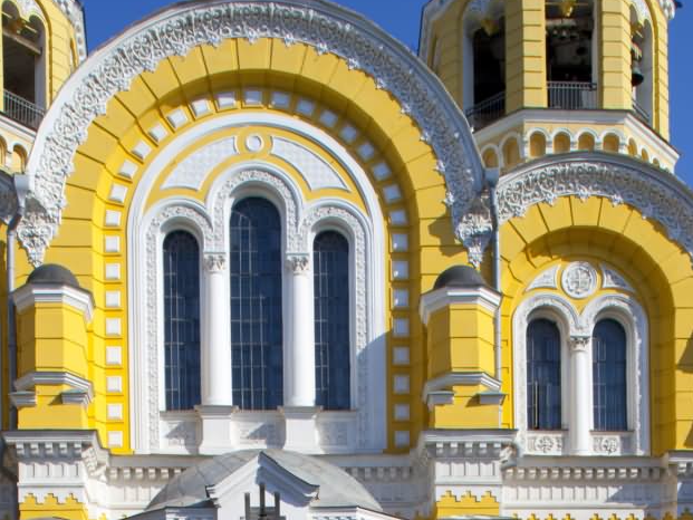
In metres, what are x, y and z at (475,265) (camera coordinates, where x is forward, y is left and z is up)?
(35.53, -2.45, -0.10)

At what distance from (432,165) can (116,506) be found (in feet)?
29.0

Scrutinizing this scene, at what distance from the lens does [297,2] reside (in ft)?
119

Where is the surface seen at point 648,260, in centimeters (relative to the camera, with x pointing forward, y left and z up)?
(3658, -587, -2)

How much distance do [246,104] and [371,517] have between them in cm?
918

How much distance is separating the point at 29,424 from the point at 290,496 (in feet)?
17.2

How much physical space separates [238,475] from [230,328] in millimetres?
5198

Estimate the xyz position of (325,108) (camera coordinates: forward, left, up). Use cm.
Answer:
(3661, 42, 295)

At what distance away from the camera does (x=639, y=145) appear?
128 ft

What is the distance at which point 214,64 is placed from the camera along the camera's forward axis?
3610 cm

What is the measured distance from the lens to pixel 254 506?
30480 mm

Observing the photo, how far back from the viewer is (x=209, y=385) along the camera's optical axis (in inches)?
1366

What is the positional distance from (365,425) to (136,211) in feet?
19.5

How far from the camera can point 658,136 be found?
39643 mm

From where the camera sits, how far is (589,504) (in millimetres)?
35431

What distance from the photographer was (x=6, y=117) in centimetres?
3771

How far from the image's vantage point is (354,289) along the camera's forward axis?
3562 cm

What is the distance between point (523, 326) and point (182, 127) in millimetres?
7654
